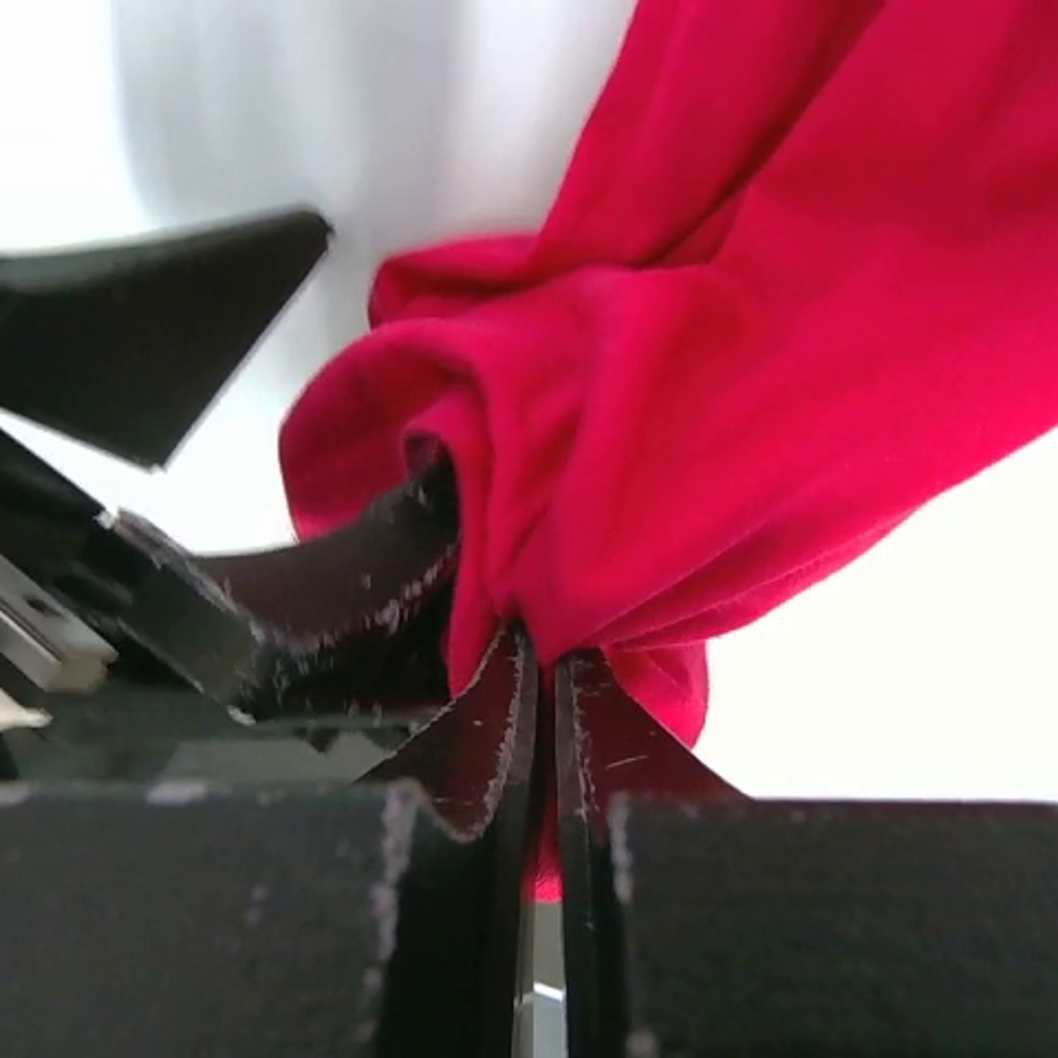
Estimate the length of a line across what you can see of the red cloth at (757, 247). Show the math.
Actual size ≈ 11.3 cm
Edges: (616, 69), (948, 486)
Size in pixels = sqrt((948 - 616)^2 + (486 - 69)^2) = 533 px
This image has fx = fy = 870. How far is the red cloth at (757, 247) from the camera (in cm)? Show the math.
Depth = focal length * actual size / size in pixels = 870 * 11.3 / 533 = 18.4 cm
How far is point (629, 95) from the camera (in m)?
0.187
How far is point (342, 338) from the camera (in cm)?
24.6
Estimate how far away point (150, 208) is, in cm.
24.1
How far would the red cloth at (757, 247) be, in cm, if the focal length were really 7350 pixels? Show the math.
Depth = focal length * actual size / size in pixels = 7350 * 11.3 / 533 = 155.8 cm
